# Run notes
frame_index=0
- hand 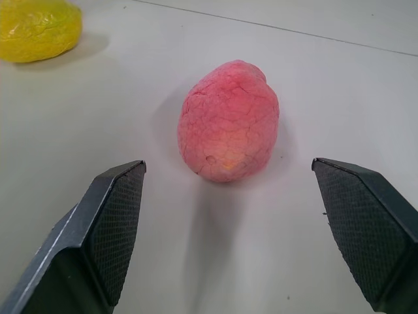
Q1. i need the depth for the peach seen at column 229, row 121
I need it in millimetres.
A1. I'd say 129 mm.

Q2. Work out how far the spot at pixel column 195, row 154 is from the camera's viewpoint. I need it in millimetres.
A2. Around 139 mm.

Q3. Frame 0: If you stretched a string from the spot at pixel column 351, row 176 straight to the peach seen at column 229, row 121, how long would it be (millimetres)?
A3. I'd say 65 mm.

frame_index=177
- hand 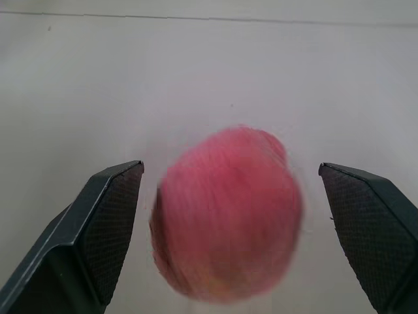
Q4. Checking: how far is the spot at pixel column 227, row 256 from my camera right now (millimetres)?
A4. The camera is 77 mm from the spot at pixel column 227, row 256.

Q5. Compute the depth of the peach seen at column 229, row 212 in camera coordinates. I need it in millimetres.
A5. Around 76 mm.

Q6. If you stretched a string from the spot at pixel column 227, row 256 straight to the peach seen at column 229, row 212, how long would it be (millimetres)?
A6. approx 14 mm

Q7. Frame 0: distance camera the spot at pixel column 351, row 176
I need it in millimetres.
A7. It's about 77 mm away.

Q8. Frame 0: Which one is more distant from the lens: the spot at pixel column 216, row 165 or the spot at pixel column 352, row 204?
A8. The spot at pixel column 216, row 165, it's more distant.

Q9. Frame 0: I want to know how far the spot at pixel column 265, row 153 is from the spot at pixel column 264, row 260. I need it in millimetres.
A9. About 55 mm apart.

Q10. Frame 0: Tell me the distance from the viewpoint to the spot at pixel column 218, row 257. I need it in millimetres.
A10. 124 mm.

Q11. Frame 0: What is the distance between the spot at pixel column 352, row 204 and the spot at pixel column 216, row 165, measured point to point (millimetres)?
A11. The distance is about 73 mm.

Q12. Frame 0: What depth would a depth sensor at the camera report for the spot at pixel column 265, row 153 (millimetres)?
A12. About 141 mm from the camera.

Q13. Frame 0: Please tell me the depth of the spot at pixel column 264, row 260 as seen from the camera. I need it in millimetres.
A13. It's roughly 124 mm from the lens.

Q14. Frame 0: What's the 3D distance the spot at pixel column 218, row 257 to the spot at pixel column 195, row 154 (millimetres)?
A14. That's roughly 53 mm.

